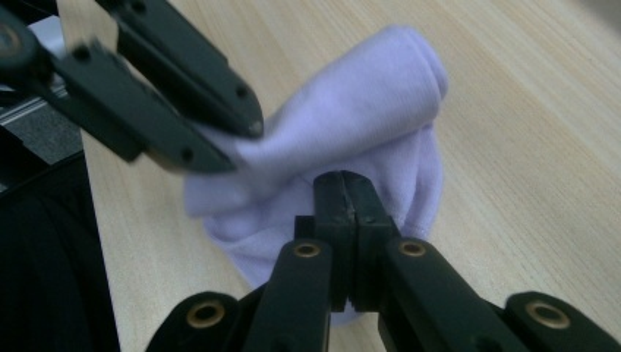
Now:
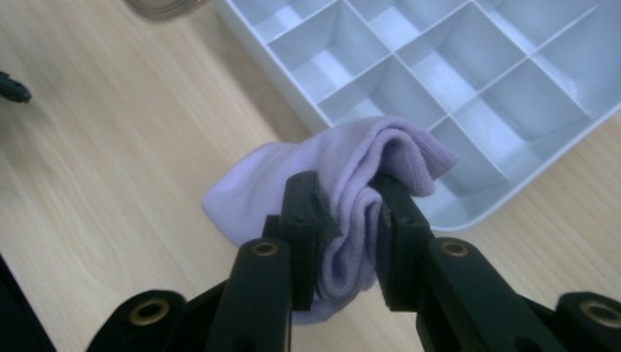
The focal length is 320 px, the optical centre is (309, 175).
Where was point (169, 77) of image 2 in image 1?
[462, 16]
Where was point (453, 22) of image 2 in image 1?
out of view
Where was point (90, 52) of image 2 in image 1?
out of view
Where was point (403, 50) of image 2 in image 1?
out of view
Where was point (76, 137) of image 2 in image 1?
[277, 89]
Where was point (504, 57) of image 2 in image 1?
out of view
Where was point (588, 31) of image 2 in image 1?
out of view
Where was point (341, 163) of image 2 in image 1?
moved
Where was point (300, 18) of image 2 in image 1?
out of view
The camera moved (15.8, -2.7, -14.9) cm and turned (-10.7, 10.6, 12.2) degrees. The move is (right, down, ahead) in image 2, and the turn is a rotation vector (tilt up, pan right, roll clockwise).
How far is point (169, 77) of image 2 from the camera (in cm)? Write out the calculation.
In image 1: (462, 16)
Lens distortion: small
With the camera's turn undone = (462, 16) rotated by (10.7, -10.6, -12.2) degrees = (364, -79)
Disparity in x = 364 - 169 = 195 px
Pixels from centre = 364 - 309 = 55 px
Depth = (focal length * move right - pixels from centre * move ahead) / disparity = (320 * 15.8 - 55 * (-14.9)) / 195 = (5056 - (-819.5)) / 195 = 5875.5 / 195 = 30.1 cm
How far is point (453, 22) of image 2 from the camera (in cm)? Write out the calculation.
In image 1: out of view, so can't triangulate
Depth ~ 26.6 cm
